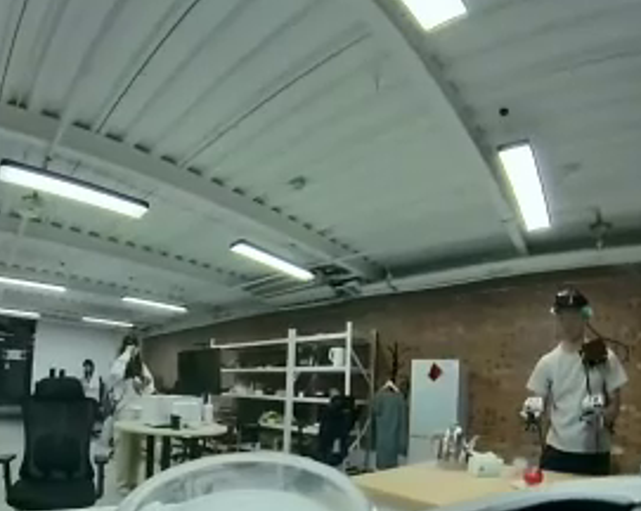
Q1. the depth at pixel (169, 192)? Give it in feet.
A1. Roughly 7.7 ft

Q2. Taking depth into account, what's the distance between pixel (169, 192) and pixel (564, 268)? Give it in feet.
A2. Roughly 9.6 ft

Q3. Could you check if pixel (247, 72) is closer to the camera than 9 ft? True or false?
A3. True

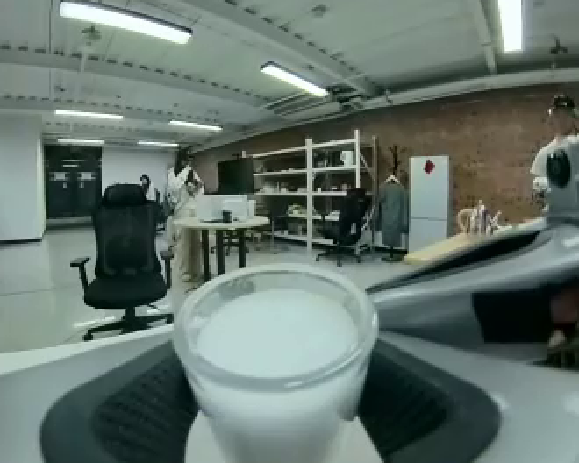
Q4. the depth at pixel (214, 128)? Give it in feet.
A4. Roughly 13.2 ft

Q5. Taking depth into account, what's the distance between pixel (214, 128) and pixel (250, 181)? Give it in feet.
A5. Roughly 4.8 ft

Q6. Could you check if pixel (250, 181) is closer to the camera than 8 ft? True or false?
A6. False

